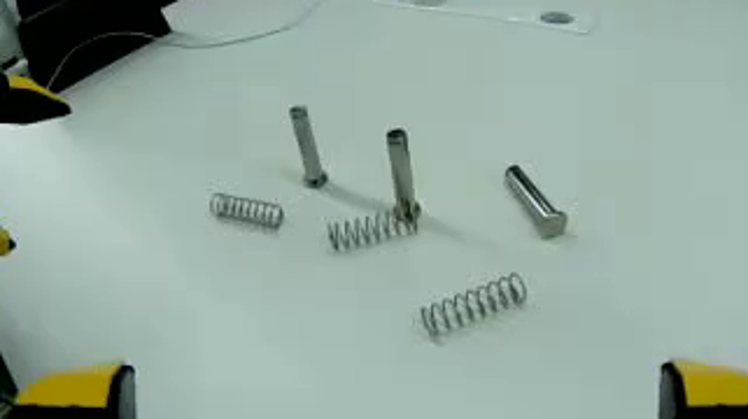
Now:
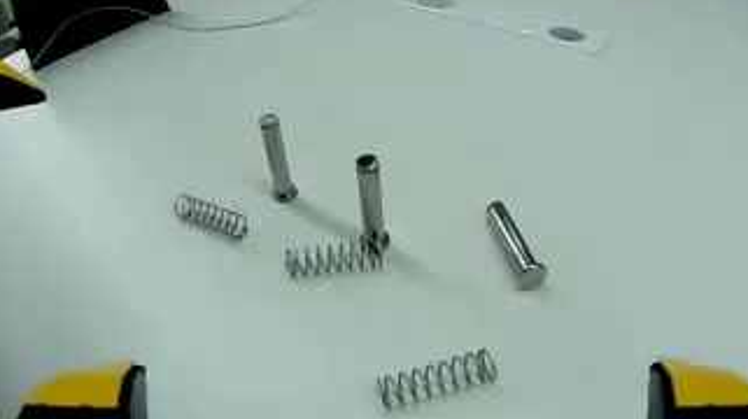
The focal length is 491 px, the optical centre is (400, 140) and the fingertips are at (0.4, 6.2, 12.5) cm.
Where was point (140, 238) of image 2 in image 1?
[178, 239]
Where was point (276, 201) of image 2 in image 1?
[308, 188]
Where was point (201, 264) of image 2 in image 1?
[238, 255]
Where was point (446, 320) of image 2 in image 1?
[480, 270]
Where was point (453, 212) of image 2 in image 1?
[474, 179]
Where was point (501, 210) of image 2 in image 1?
[518, 173]
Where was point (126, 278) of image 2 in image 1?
[170, 274]
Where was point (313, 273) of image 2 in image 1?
[354, 244]
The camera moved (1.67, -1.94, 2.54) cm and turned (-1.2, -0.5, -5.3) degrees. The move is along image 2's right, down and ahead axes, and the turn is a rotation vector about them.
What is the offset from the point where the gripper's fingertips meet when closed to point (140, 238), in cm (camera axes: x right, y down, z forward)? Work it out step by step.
In image 1: (178, 239)
Lens distortion: too large to triangulate
Depth ≈ 27.7 cm
Right of the camera ≈ -16.5 cm
Down from the camera ≈ 6.3 cm
Offset = (right, down, depth) - fingertips = (-16.5, 6.3, 27.7) - (0.4, 6.2, 12.5) = (-16.9, 0.1, 15.2) cm
Between the fingers? no
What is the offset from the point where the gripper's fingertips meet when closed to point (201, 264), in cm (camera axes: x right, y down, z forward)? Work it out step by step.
In image 1: (238, 255)
Lens distortion: too large to triangulate
Depth ≈ 26.1 cm
Right of the camera ≈ -11.5 cm
Down from the camera ≈ 7.2 cm
Offset = (right, down, depth) - fingertips = (-11.5, 7.2, 26.1) - (0.4, 6.2, 12.5) = (-11.9, 1.0, 13.6) cm
Between the fingers? no
